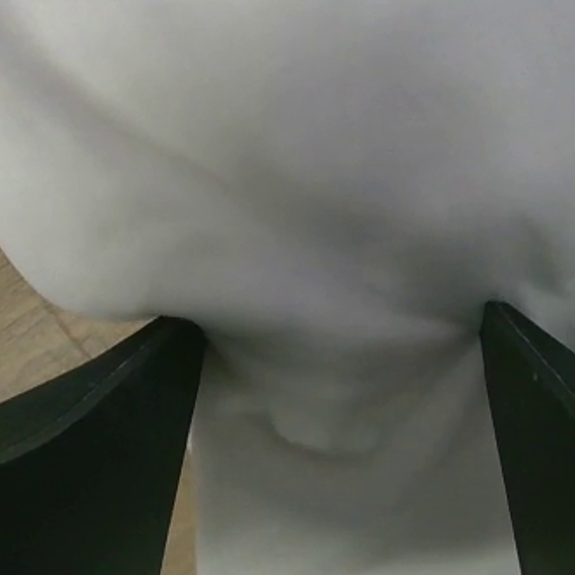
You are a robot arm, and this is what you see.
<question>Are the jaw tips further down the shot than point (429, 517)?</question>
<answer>No.</answer>
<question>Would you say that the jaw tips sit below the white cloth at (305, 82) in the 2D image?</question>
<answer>Yes.</answer>
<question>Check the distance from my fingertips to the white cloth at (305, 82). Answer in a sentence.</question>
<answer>The Euclidean distance from the gripper fingertips to the white cloth is 2.0 inches.</answer>
